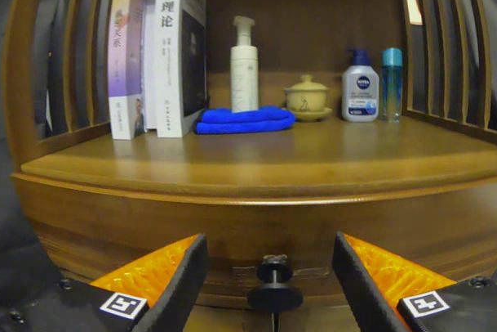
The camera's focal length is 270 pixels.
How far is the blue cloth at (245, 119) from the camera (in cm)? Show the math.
Physical size ≈ 13.2 cm
Edge pixels: (197, 122), (295, 117)
Size in pixels = √((295 − 197)² + (122 − 117)²) = 98 px
Depth = focal length × physical size / size in pixels = 270 × 13.2 / 98 = 36.4 cm
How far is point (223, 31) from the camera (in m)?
0.478
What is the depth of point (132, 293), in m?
0.074
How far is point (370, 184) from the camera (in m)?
0.178
